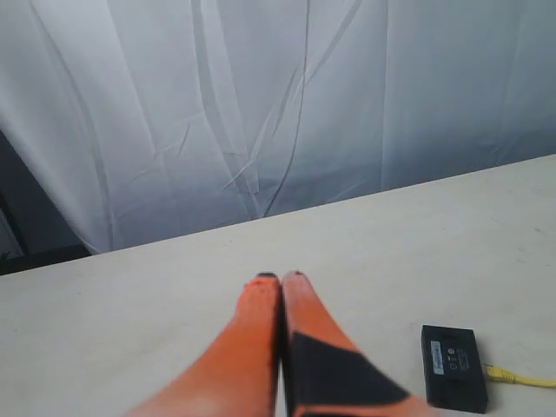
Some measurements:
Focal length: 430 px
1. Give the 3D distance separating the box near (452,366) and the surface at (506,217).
325 millimetres
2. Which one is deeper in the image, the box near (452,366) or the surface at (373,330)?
the surface at (373,330)
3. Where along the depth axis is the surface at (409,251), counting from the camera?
620 millimetres
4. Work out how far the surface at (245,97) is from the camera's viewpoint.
691 millimetres
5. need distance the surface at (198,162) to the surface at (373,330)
398 millimetres
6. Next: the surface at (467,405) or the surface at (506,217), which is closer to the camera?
the surface at (467,405)
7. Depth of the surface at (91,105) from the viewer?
641 millimetres
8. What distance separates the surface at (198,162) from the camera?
735 millimetres
